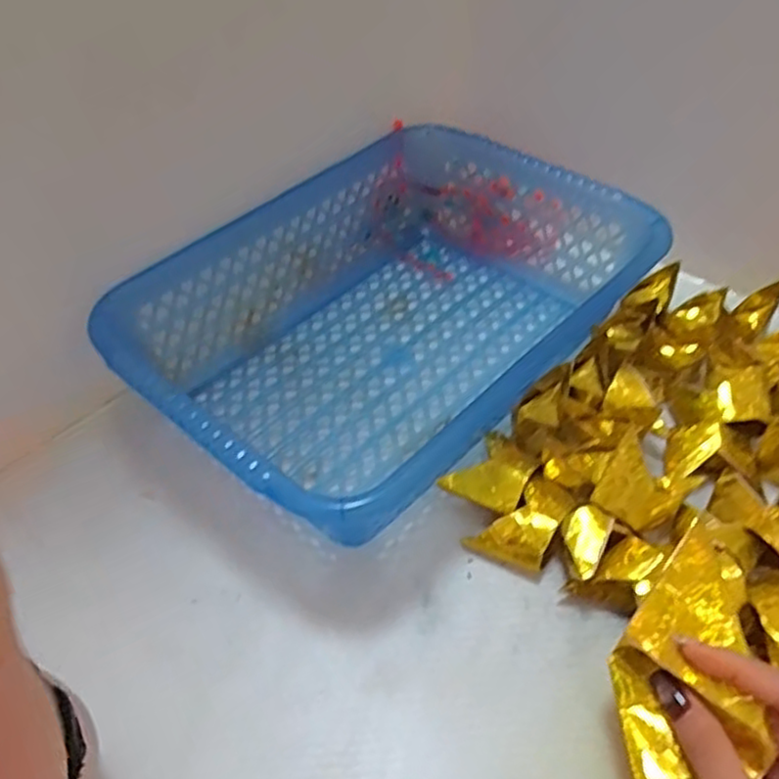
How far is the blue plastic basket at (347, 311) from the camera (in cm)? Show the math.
Opposite edges: (245, 484), (572, 172)
Real span ~ 30.1 cm
Span in pixels = sqrt((572 - 245)**2 + (484 - 172)**2) = 452 px
Focal length ~ 700 px
Distance from the camera = focal length * real span / span in pixels = 700 * 30.1 / 452 = 46.6 cm
